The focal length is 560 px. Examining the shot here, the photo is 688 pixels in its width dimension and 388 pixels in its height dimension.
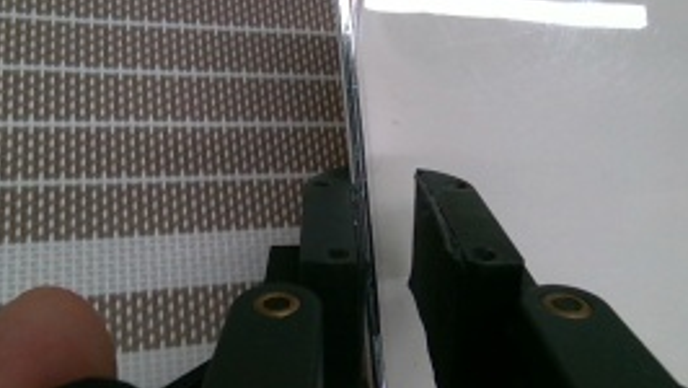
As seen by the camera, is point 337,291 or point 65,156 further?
point 65,156

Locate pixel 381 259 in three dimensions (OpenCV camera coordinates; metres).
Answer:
(0.007, 0.013, 0.110)

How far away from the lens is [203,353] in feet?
0.368

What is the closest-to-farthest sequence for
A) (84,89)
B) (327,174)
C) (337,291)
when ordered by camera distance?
(337,291) < (327,174) < (84,89)

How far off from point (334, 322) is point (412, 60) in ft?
0.255

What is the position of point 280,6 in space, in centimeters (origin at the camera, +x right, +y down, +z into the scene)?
(-1.7, -4.9, 14.4)

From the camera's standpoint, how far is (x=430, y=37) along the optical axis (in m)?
0.137

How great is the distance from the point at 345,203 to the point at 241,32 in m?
0.070

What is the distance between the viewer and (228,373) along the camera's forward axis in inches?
2.36

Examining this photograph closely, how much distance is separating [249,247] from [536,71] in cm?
8.5

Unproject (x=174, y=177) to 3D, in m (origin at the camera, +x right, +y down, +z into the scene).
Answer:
(-0.037, -0.004, 0.121)

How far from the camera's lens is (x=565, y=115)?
0.466 ft

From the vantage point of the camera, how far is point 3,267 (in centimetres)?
10.5

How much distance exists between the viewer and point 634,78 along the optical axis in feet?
0.503

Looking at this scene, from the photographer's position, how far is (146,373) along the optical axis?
0.107m

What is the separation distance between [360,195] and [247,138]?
4.7 cm

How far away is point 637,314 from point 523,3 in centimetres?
8.3

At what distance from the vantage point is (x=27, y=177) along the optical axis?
0.366ft

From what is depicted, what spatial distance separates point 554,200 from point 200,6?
0.097 metres

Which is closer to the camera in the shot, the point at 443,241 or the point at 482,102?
the point at 443,241

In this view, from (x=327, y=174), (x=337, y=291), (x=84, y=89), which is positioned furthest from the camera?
(x=84, y=89)

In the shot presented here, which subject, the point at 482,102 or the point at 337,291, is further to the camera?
the point at 482,102

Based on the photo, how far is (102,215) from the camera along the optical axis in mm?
114
